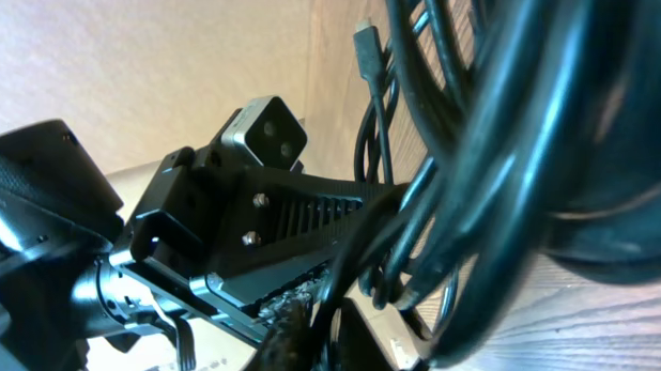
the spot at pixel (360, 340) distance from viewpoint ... 0.07 meters
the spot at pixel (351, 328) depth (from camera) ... 0.07 meters
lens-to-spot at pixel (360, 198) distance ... 0.15 meters
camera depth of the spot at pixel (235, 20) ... 0.61 meters
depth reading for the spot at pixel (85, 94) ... 0.64 meters
